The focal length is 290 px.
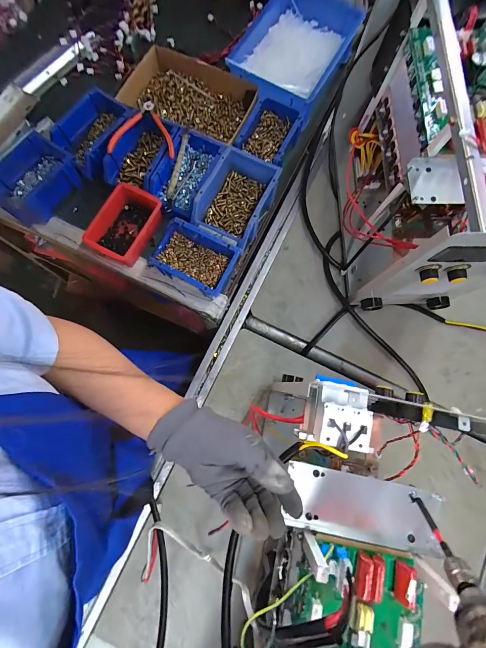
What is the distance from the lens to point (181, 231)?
57.0 cm

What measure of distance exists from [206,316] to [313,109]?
0.527 meters

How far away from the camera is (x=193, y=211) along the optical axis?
21.92 inches

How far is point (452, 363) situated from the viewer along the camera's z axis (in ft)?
1.970

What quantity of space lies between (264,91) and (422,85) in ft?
1.004

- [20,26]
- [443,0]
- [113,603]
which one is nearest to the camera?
[443,0]

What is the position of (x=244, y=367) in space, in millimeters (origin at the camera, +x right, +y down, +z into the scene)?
(3, 88, 591)

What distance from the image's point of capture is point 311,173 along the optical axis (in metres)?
0.676

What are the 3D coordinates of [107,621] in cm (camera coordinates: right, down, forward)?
(-23.3, 51.0, 49.6)

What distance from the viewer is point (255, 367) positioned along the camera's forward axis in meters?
0.589

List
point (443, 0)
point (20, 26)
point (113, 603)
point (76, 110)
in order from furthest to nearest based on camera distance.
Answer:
point (20, 26)
point (76, 110)
point (113, 603)
point (443, 0)

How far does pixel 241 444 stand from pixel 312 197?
0.580 m

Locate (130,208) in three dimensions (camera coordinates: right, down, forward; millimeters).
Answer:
(-228, -236, 588)

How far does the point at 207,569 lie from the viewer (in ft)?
1.750

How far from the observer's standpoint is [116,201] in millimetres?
573

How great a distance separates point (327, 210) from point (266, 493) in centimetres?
57.7

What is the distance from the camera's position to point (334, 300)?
2.042ft

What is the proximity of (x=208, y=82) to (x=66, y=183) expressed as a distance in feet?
1.251

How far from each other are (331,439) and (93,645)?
23.48 inches

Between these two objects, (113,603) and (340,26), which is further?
(340,26)

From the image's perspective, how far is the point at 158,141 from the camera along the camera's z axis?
621 mm

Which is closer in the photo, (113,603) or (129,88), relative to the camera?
(113,603)

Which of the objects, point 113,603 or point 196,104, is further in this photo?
point 196,104
